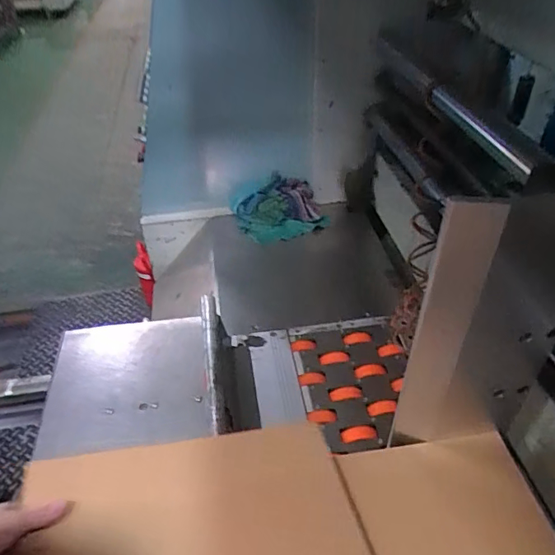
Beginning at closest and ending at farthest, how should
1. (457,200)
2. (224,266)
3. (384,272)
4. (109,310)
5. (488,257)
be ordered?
1. (457,200)
2. (488,257)
3. (384,272)
4. (224,266)
5. (109,310)

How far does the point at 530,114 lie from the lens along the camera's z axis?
4.814 ft

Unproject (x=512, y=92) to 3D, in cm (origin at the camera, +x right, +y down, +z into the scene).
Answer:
(65.9, -51.8, 135.7)

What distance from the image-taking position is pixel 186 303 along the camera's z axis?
5.381ft

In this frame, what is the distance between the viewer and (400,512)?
74.7 cm

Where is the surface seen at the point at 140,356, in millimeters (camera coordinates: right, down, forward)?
(-280, 161, 990)

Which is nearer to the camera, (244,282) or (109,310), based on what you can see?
(244,282)

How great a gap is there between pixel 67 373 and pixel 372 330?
712 mm

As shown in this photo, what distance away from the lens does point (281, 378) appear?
1087 millimetres

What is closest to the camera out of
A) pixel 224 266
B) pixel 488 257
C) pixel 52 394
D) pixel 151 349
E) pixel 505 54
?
pixel 488 257

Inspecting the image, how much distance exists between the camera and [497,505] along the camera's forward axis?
0.72 metres

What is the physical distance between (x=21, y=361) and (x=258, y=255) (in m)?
1.45

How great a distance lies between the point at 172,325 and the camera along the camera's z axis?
1067mm

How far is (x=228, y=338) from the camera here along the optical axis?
117.0 cm

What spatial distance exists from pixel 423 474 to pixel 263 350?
0.48m

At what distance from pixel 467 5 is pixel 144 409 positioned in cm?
95.1

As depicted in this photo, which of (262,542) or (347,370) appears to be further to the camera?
(347,370)

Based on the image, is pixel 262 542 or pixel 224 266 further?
pixel 224 266

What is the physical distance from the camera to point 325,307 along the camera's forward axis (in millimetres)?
1590

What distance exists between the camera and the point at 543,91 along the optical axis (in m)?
1.39

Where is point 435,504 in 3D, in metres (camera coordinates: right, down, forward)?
(0.242, 0.348, 0.742)

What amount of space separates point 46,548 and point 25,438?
130.0 centimetres

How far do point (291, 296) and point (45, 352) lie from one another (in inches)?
49.81
